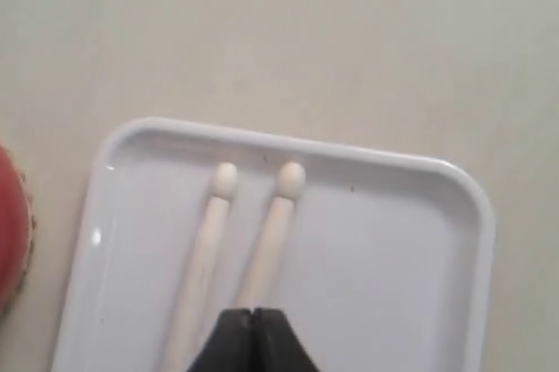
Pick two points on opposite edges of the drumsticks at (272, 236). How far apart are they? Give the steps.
Physical span ≈ 1.4 cm
Edge pixels: (259, 232), (286, 242)
Span in pixels = √((286 - 259)² + (242 - 232)²) = 29 px
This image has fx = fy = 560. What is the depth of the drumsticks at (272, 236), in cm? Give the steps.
Distance from the camera = focal length · physical span / span in pixels = 560 · 1.4 / 29 = 27.0 cm
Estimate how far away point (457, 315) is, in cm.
26.0
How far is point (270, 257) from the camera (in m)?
0.28
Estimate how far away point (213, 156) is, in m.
0.28
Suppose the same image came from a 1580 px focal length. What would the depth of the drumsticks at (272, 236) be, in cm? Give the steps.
Distance from the camera = focal length · physical span / span in pixels = 1580 · 1.4 / 29 = 76.3 cm
